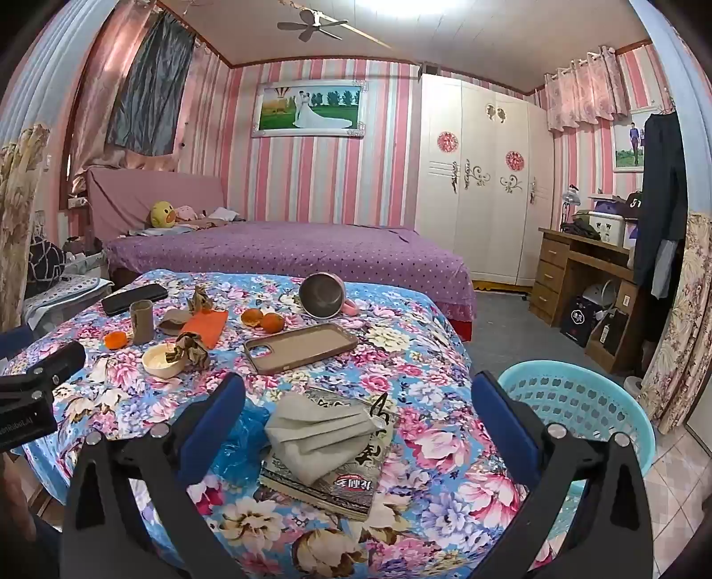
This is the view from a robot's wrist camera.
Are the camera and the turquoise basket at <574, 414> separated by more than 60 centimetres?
nope
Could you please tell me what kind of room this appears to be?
It appears to be a bedroom.
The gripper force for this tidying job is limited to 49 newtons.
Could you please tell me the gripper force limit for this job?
The gripper force limit is 49 newtons.
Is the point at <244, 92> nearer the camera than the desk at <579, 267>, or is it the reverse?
The desk at <579, 267> is nearer the lens.
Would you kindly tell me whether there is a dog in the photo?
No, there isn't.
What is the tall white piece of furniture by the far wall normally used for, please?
Storing clothes
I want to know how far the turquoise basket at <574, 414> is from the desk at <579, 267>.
Estimated: 191 centimetres.
